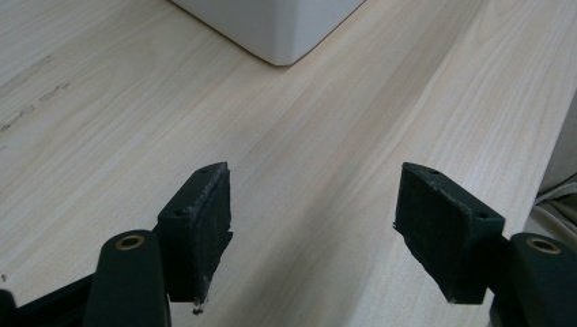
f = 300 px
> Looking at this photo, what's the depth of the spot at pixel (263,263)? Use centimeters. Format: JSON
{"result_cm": 14.2}
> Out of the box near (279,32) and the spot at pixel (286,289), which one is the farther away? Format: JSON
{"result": "box near (279,32)"}
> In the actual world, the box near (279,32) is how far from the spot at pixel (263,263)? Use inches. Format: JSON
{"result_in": 4.8}
